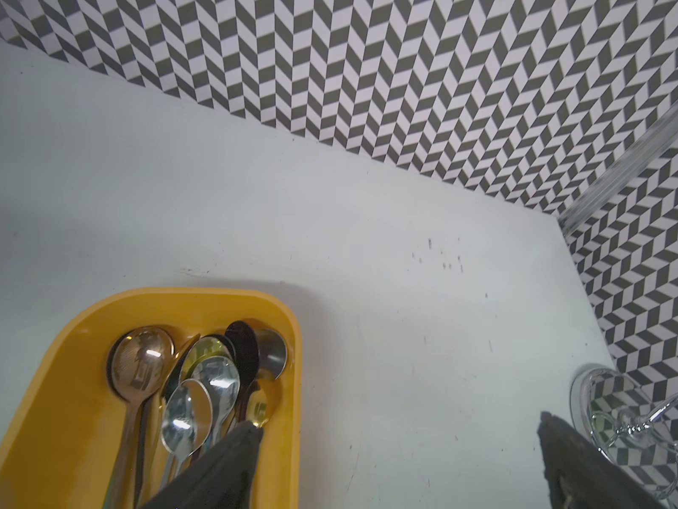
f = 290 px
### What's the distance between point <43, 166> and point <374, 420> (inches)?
about 18.7 inches

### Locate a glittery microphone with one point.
not found

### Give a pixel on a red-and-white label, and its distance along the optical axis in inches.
not in view

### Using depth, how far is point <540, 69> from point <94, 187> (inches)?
about 24.4 inches

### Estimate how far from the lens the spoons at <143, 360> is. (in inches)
about 10.6 inches

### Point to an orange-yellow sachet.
no orange-yellow sachet in view

